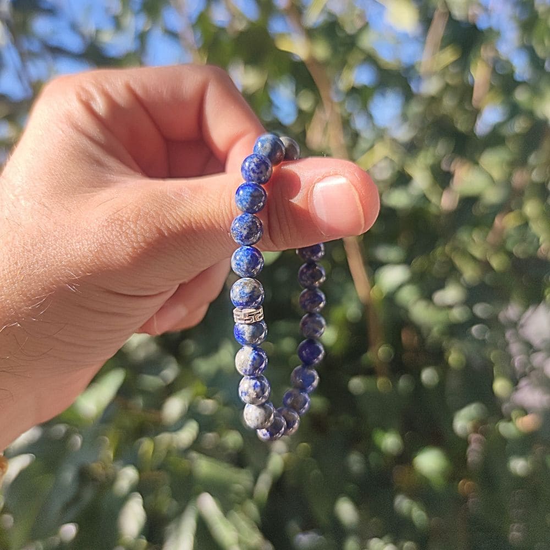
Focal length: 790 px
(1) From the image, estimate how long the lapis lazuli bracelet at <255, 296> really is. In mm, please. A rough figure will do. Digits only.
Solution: 75
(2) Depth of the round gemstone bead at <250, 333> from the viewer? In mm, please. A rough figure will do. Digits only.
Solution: 194
